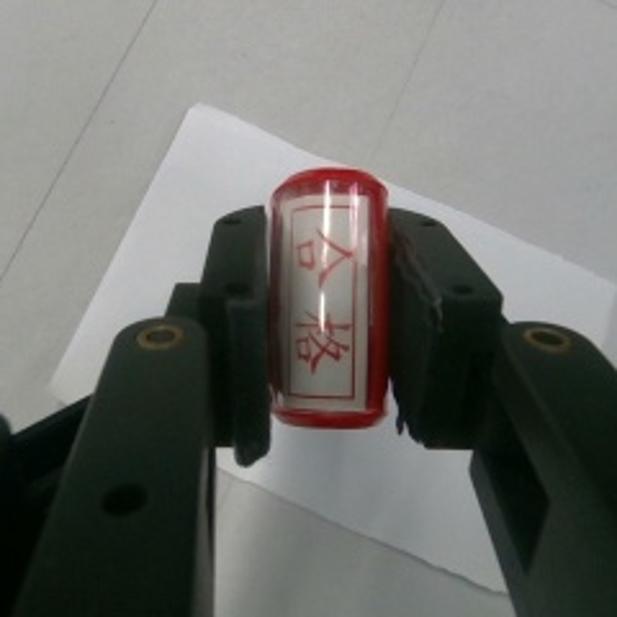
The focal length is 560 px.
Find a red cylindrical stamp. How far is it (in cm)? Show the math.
Position in the image: (327, 204)
Endpoints: (329, 170), (329, 428)
Span in pixels = 428 - 170 = 258 px
True span ≈ 4.7 cm
Depth = focal length · true span / span in pixels = 560 · 4.7 / 258 = 10.2 cm
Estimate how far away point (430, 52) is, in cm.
19.5
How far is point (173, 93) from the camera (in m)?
0.19
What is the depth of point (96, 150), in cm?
18.3
